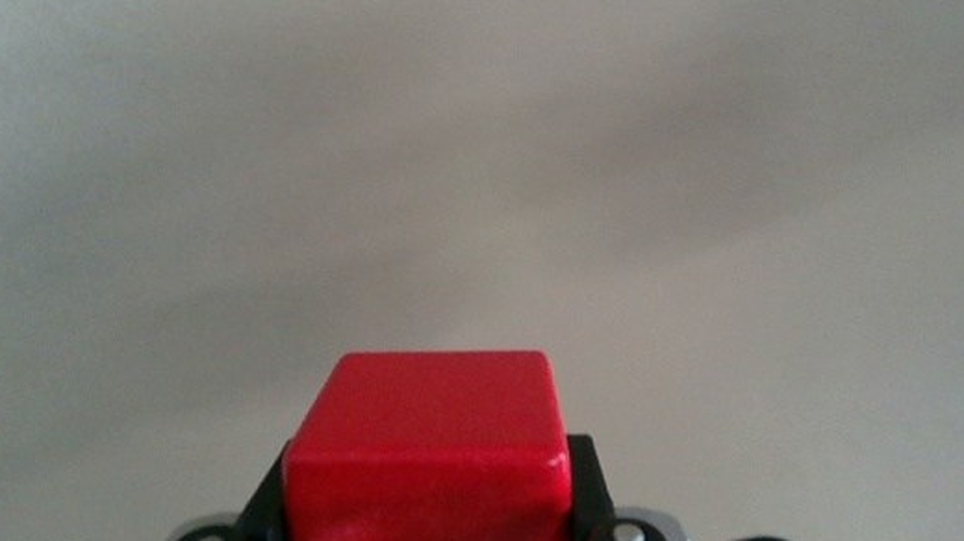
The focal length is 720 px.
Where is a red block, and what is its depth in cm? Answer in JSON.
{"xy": [429, 465], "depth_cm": 11.7}
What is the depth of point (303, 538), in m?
0.119
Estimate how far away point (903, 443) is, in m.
0.343
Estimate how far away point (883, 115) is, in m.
0.275
